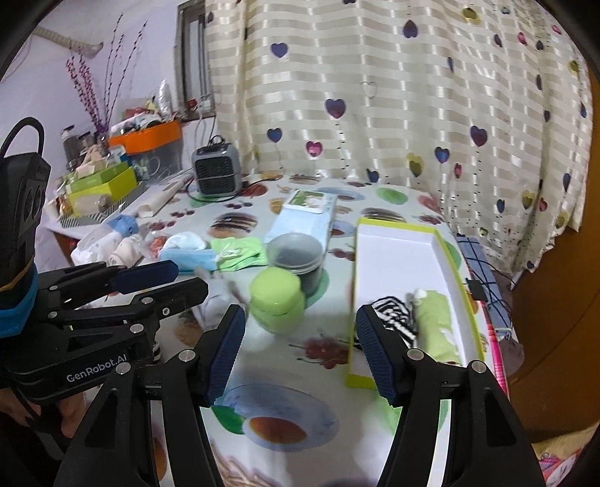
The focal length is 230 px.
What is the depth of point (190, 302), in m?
0.14
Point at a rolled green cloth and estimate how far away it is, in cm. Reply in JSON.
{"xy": [435, 322], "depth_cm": 20.1}
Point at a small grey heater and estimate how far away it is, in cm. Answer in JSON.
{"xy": [218, 172], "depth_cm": 50.0}
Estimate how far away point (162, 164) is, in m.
0.71
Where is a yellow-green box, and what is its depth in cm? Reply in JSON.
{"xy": [459, 285], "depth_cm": 25.6}
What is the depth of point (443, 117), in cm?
45.0
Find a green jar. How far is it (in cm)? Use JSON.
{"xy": [278, 304], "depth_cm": 21.4}
